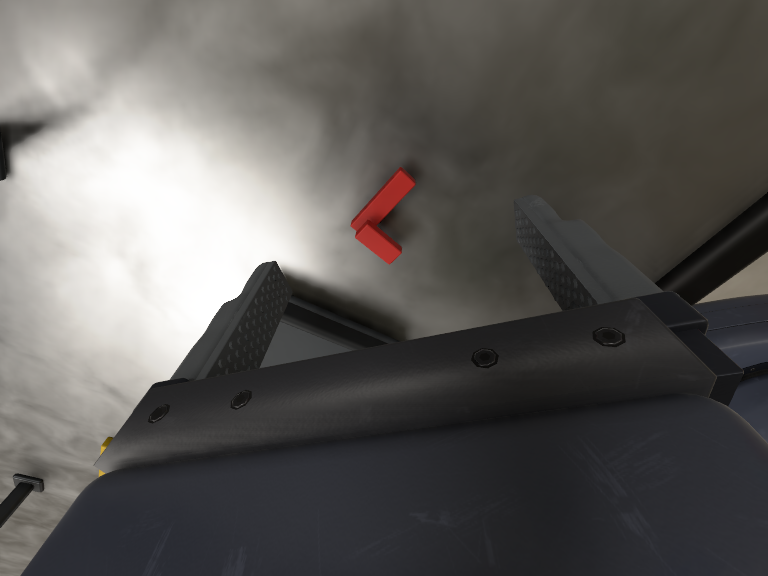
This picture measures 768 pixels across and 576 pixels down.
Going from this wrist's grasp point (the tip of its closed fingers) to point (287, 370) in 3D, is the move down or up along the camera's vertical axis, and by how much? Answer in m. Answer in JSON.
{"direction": "down", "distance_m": 0.036}

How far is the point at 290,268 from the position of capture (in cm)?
22.8

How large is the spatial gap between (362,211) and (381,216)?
0.01 metres

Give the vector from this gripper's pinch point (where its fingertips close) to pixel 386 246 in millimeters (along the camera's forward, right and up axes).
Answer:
(43, -2, 7)

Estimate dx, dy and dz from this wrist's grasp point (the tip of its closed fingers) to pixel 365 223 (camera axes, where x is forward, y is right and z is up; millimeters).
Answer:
(39, -15, 20)

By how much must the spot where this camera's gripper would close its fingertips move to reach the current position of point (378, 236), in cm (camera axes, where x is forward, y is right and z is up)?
(3.9, -0.7, 1.3)

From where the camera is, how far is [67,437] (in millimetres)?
362

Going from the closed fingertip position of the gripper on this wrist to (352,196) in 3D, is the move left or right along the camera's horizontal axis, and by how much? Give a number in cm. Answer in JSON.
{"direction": "left", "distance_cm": 2.3}

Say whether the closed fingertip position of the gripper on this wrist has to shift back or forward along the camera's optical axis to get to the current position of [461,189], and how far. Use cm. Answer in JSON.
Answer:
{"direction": "forward", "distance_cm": 3.8}

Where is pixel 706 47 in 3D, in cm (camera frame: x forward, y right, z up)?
(15.2, 14.8, 11.0)

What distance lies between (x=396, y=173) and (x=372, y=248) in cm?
4.5

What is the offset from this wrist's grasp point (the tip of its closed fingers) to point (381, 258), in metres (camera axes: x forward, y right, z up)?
(0.048, -0.005, 0.000)

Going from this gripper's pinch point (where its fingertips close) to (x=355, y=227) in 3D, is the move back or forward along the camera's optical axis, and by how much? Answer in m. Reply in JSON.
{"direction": "forward", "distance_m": 0.045}

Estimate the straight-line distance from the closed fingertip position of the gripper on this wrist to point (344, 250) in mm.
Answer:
71

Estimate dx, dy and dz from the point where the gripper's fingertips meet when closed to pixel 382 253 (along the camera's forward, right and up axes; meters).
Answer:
(0.046, -0.005, 0.003)

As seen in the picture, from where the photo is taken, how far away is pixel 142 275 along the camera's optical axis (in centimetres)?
23.5

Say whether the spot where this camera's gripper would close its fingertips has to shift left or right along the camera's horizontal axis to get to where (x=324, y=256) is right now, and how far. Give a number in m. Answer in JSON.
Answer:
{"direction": "left", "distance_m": 0.044}

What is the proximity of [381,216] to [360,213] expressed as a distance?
13mm

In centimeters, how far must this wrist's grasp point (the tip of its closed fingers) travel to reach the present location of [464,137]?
7.7

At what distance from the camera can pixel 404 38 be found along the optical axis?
154 millimetres
